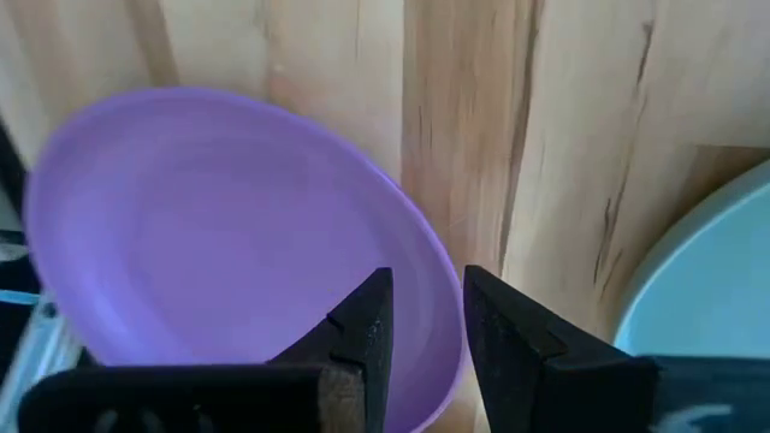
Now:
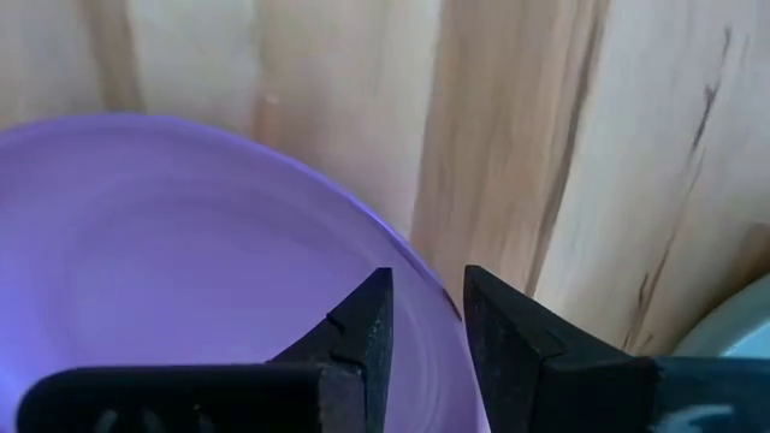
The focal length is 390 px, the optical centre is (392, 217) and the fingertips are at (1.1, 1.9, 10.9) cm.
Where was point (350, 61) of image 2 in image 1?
[336, 32]
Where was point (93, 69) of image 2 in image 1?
[138, 52]
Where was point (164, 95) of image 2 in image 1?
[194, 69]
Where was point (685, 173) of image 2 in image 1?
[633, 104]
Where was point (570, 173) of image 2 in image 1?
[531, 108]
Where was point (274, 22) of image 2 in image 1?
[278, 8]
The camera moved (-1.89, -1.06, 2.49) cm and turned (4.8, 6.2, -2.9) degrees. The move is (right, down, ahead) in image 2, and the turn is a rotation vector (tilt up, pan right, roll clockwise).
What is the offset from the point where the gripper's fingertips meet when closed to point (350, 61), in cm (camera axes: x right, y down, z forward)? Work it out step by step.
Match in image 1: (336, 32)
Lens distortion: small
Without the rotation = (336, 32) rotated by (-4.8, -6.2, 2.9) degrees = (303, 64)
Parallax in x = 303 - 350 = -47 px
Pixels from centre = 303 - 392 = -89 px
Depth = (focal length * move right - pixels from centre * move ahead) / parallax = (390 * (-1.89) - (-89) * 2.49) / (-47) = (-737.1 - (-221.61)) / (-47) = -515.49 / (-47) = 11.0 cm
Right of the camera = (x - centre x) * depth / focal length = (350 - 392) * 11.0 / 390 = -1.2 cm
Down from the camera = (y - centre y) * depth / focal length = (61 - 217) * 11.0 / 390 = -4.4 cm
Offset = (right, down, depth) - fingertips = (-1.2, -4.4, 11.0) - (1.1, 1.9, 10.9) = (-2.3, -6.3, 0.1) cm
If I closed now, would that point be between the fingertips? no
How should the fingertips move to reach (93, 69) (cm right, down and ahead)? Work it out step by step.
Match in image 1: (138, 52)
Lens distortion: small
Without the rotation = (138, 52) rotated by (-4.8, -6.2, 2.9) degrees = (92, 64)
Parallax in y = 64 - 69 = -5 px, too small to triangulate
Estimated depth: about 11.8 cm
Right of the camera: about -9.2 cm
Down from the camera: about -4.5 cm
Offset = (right, down, depth) - fingertips = (-9.2, -4.5, 11.8) - (1.1, 1.9, 10.9) = (-10.3, -6.4, 0.9) cm
If I closed now, would that point be between the fingertips? no
